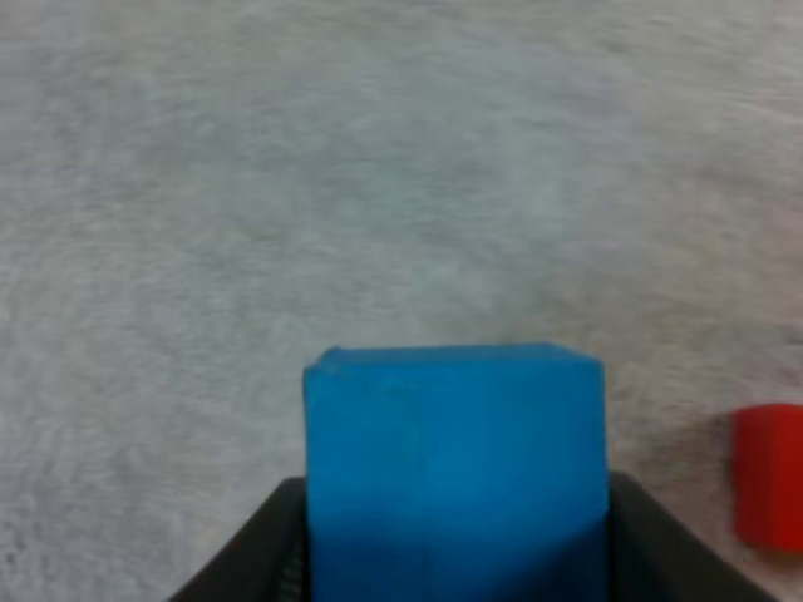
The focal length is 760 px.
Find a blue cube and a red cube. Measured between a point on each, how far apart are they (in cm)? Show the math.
Blue cube: at (454, 465), depth: about 10.9 cm
Red cube: at (768, 477), depth: about 22.0 cm
Difference in the image plane: about 9.9 cm
Depth difference = 22.0 - 10.9 = 11.1 cm
Total distance = sqrt(difference in the image plane^2 + depth difference^2) = sqrt(9.9^2 + 11.1^2) = 14.9 cm
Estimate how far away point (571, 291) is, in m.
0.258
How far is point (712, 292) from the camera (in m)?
0.255
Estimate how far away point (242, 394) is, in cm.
26.0
